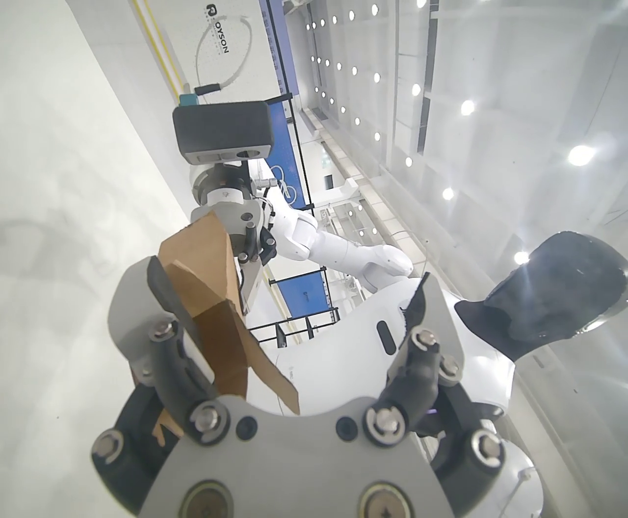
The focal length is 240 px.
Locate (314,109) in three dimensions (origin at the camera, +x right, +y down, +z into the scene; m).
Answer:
(0.428, -4.618, 6.899)

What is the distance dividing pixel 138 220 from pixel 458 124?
4.920 metres

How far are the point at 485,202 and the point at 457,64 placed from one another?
219.3 centimetres

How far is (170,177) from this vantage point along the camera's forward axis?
1894mm

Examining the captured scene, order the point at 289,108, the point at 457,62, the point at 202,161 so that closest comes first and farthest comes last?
the point at 202,161, the point at 289,108, the point at 457,62

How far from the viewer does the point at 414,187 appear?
16.738 feet

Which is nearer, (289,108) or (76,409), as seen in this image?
(76,409)

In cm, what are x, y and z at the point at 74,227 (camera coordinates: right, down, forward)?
(-34.2, -5.4, 33.8)

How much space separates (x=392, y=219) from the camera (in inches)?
230.28

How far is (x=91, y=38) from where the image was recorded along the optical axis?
1233 millimetres

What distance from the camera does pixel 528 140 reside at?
9.526ft

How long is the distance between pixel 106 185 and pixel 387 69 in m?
6.050

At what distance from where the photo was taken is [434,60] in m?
3.701

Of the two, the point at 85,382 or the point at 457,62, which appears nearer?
the point at 85,382

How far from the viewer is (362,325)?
1.625ft

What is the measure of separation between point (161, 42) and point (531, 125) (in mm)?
4474

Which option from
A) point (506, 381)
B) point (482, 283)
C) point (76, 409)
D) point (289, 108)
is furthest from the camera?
point (482, 283)

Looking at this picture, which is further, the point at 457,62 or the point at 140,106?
the point at 457,62

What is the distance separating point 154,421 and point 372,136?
683.9 cm

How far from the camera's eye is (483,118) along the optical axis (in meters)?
3.343

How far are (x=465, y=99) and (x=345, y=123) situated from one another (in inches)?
140.00

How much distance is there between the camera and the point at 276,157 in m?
3.032

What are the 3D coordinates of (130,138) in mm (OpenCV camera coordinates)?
(-392, -290, 519)
